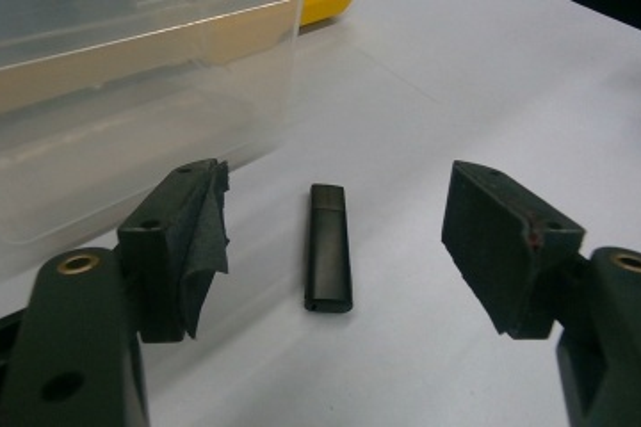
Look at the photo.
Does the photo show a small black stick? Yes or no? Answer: Yes.
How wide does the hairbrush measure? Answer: Not in this picture.
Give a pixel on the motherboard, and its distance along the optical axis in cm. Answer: Not found.
